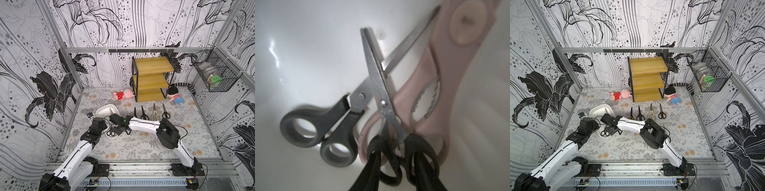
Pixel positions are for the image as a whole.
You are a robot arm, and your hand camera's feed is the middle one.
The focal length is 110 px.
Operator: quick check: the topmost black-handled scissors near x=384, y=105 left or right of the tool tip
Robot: The answer is left.
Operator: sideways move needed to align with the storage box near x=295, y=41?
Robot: Roughly 6.8 cm to the left for the storage box near x=295, y=41.
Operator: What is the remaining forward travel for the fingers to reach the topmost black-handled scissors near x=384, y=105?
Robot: 0.6 cm forward.
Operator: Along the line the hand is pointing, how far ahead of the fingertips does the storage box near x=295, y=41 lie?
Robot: 1.5 cm in the pointing direction.
